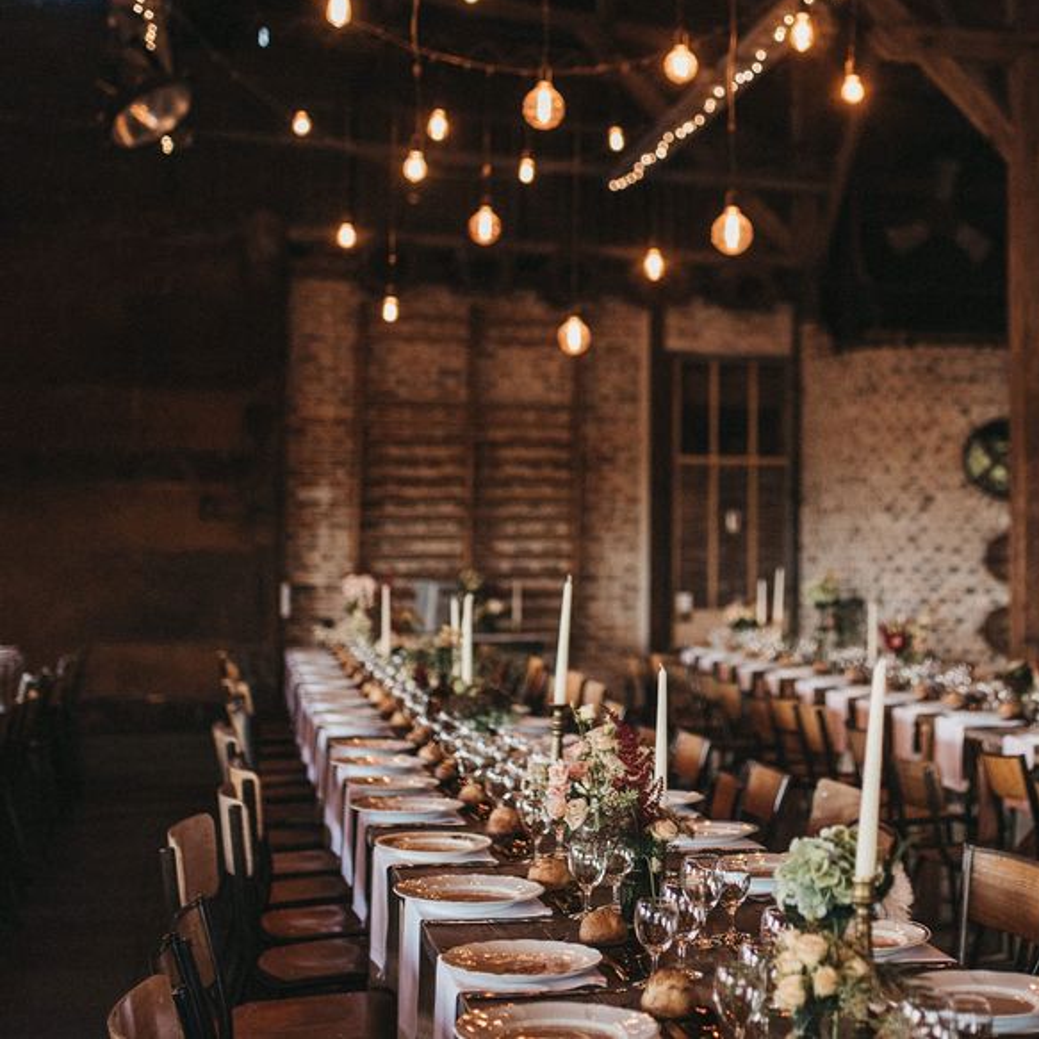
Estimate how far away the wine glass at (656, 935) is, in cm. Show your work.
Edges: (656, 898), (656, 970)
Actual span ≈ 14.6 cm
Apparent span = 970 - 898 = 72 px
Focal length ≈ 1570 px
Distance = focal length · actual span / apparent span = 1570 · 14.6 / 72 = 318.4 cm
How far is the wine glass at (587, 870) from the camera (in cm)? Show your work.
Edges: (583, 838), (585, 912)
Actual span ≈ 17.8 cm
Apparent span = √((585 - 583)² + (912 - 838)²) = 74 px
Distance = focal length · actual span / apparent span = 1570 · 17.8 / 74 = 377.6 cm
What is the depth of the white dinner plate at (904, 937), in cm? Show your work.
Edges: (872, 939), (929, 939)
Actual span ≈ 13.0 cm
Apparent span = 929 - 872 = 57 px
Distance = focal length · actual span / apparent span = 1570 · 13.0 / 57 = 358.1 cm
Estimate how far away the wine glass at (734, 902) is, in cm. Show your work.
Edges: (731, 863), (734, 944)
Actual span ≈ 18.1 cm
Apparent span = √((734 - 731)² + (944 - 863)²) = 81 px
Distance = focal length · actual span / apparent span = 1570 · 18.1 / 81 = 350.8 cm
